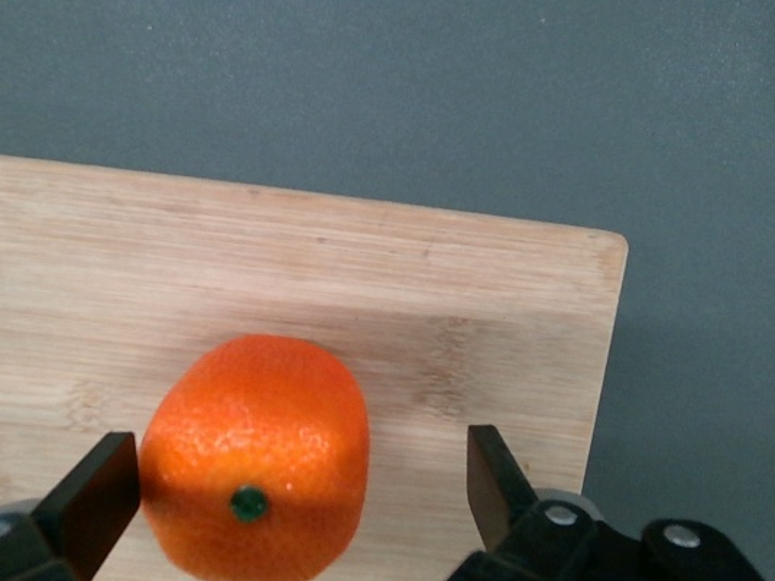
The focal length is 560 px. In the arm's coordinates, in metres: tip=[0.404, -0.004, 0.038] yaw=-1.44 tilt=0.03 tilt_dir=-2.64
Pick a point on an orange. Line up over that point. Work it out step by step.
Orange: at (258, 455)
Going straight down, the gripper lands at: (306, 463)
Offset right in the picture ≈ -0.010 m
Offset up in the picture ≈ 0.015 m
Picture right, in the arm's axes = (cos(yaw), sin(yaw)) = (cos(-1.44), sin(-1.44)) = (0.130, -0.991)
Picture up, in the arm's axes = (-sin(yaw), cos(yaw)) = (0.991, 0.130)
Move = offset right × picture right + offset up × picture up = -0.010 × (0.130, -0.991) + 0.015 × (0.991, 0.130) = (0.014, 0.012) m
Goal = tip + move = (0.404, -0.004) + (0.014, 0.012) = (0.418, 0.008) m
Distance to move = √(0.014² + 0.012²) = 0.018 m
Already lined up (within 0.02 m)? 0.018 < 0.02, so yes
